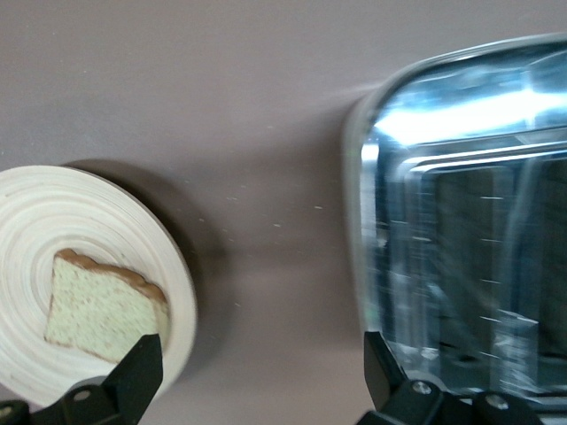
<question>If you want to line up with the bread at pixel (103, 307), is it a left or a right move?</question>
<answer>Left.</answer>
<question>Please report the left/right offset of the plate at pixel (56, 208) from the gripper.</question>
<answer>Left: 0.235 meters.</answer>
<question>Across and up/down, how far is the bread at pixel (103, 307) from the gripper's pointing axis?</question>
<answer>Left: 0.200 meters; down: 0.077 meters.</answer>
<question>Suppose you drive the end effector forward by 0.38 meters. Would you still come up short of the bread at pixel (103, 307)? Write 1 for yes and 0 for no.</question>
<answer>0</answer>
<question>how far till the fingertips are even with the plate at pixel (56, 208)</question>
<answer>0.212 meters.</answer>
